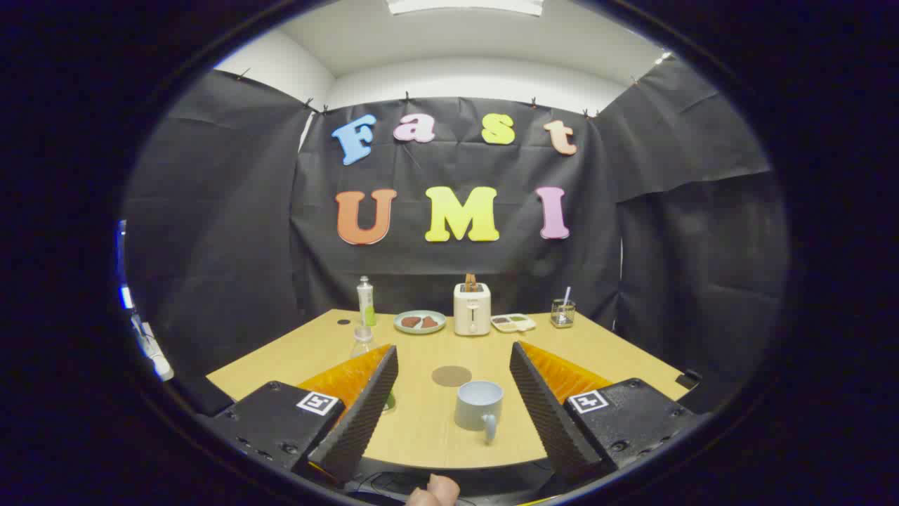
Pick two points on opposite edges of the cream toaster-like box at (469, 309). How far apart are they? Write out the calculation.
Physical size: about 12.0 cm
Edge pixels: (454, 309), (490, 309)
Size in the image = 490 - 454 = 36 px
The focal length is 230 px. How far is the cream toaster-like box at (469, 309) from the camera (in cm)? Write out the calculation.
Depth = focal length * physical size / size in the image = 230 * 12.0 / 36 = 76.7 cm
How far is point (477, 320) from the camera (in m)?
0.717
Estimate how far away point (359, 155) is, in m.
1.030
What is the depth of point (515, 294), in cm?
103.8
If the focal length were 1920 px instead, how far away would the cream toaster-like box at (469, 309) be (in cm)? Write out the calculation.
Depth = focal length * physical size / size in the image = 1920 * 12.0 / 36 = 640.0 cm
